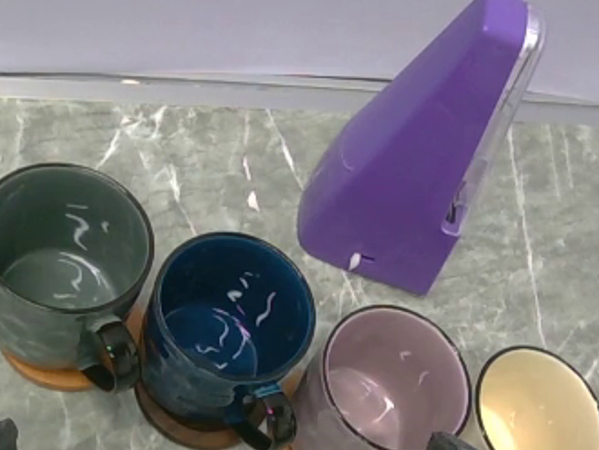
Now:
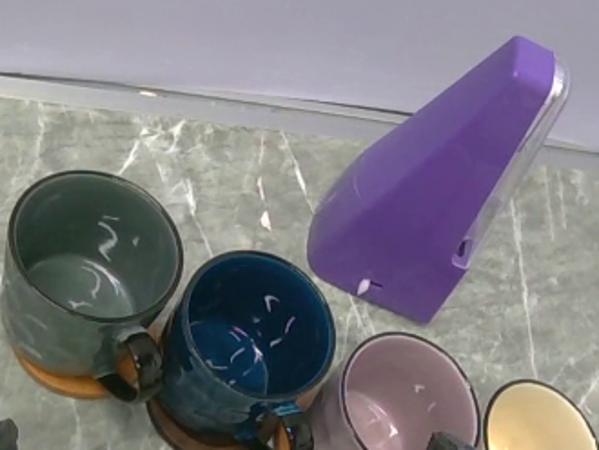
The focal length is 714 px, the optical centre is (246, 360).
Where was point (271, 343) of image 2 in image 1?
[256, 322]
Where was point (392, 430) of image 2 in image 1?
[388, 404]
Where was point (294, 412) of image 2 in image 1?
[275, 393]
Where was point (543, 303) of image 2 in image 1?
[550, 266]
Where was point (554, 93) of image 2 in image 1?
[528, 45]
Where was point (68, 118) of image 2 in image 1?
[47, 113]
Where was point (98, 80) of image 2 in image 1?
[78, 72]
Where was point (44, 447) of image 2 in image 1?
[33, 441]
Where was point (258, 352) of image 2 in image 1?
[245, 333]
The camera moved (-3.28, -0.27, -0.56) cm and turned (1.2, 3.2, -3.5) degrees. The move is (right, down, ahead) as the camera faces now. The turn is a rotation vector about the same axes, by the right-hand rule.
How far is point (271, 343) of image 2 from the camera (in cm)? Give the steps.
Match in image 1: (256, 322)
Lens distortion: small
Corrected for the turn = (256, 322) rotated by (-1.2, -3.2, 3.5) degrees = (218, 336)
Shift in x = 218 - 271 = -53 px
Pixels from centre = 218 - 246 = -28 px
Depth = (focal length * move right - pixels from centre * move ahead) / shift = (714 * (-3.28) - (-28) * (-0.56)) / (-53) = (-2341.92 - 15.68) / (-53) = -2357.6 / (-53) = 44.5 cm
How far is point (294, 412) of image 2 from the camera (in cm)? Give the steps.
Match in image 1: (275, 393)
Lens distortion: small
Corrected for the turn = (275, 393) rotated by (-1.2, -3.2, 3.5) degrees = (233, 408)
Shift in x = 233 - 294 = -61 px
Pixels from centre = 233 - 246 = -13 px
Depth = (focal length * move right - pixels from centre * move ahead) / shift = (714 * (-3.28) - (-13) * (-0.56)) / (-61) = (-2341.92 - 7.28) / (-61) = -2349.2 / (-61) = 38.5 cm
